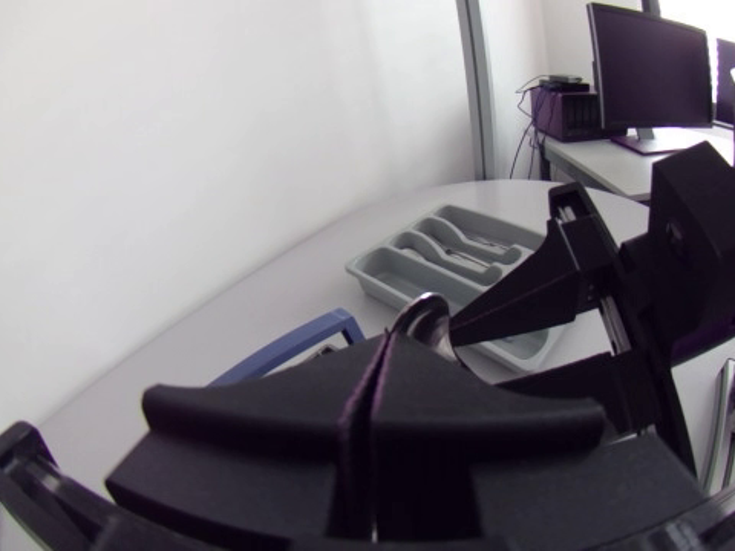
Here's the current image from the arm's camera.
<question>Out of point (400,351) and the grey drawer organizer @ (444,256), which one is the farther away?</question>
<answer>the grey drawer organizer @ (444,256)</answer>
<question>Out of point (124,129) and point (617,54), which one is the farther away?</question>
<answer>point (617,54)</answer>
<question>Out of point (466,101) and point (209,349), which one is the farther away?</question>
<answer>point (466,101)</answer>
<question>Out of point (446,230) and point (516,176), which one is the farther away?</question>
<answer>point (516,176)</answer>
<question>Tell me the distance between the grey drawer organizer @ (444,256) and point (446,230). Answer in centimetres.</question>
<answer>7.5 centimeters</answer>
